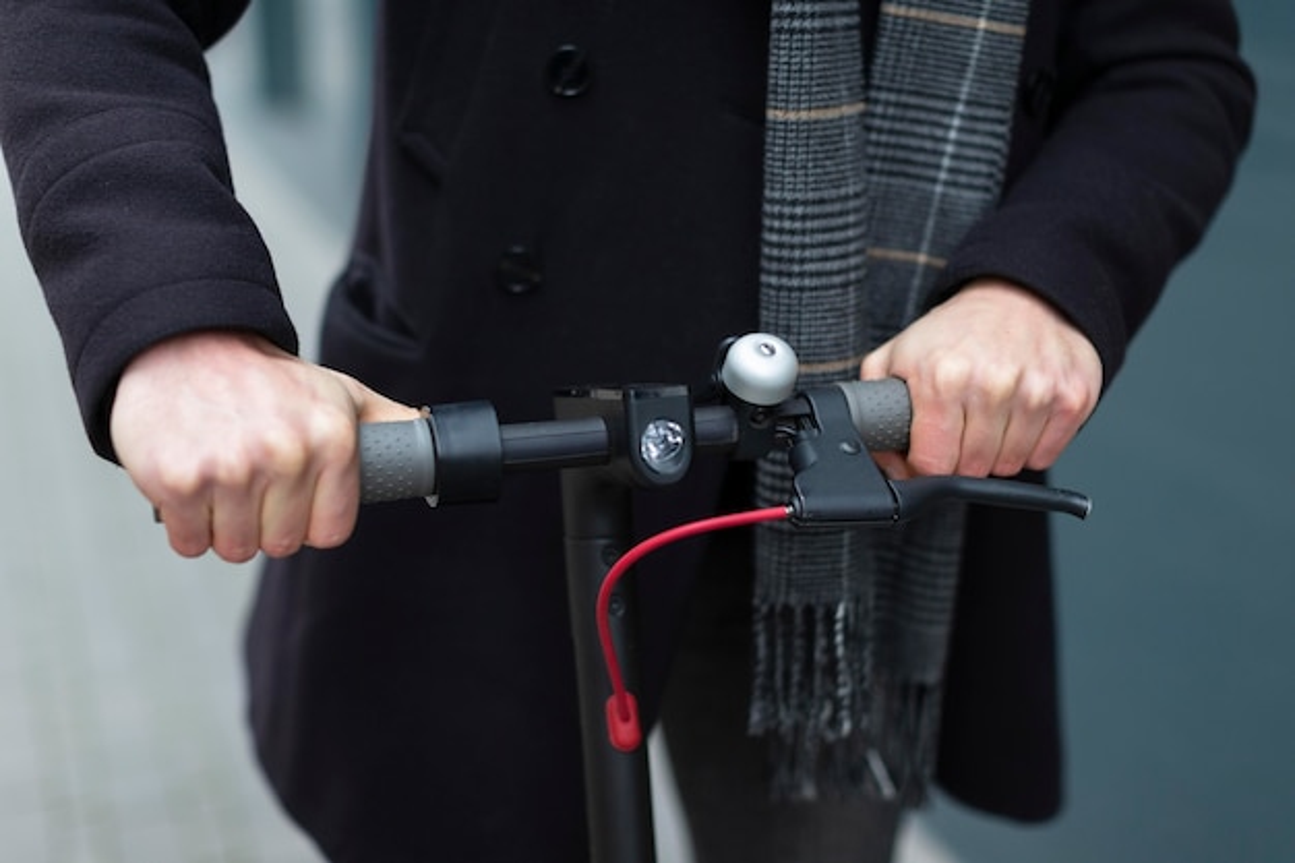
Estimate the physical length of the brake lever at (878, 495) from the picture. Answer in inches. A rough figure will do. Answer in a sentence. The length of the brake lever at (878, 495) is about 5in.
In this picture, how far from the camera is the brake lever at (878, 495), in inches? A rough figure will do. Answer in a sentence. In camera coordinates, the brake lever at (878, 495) has a depth of 42in.
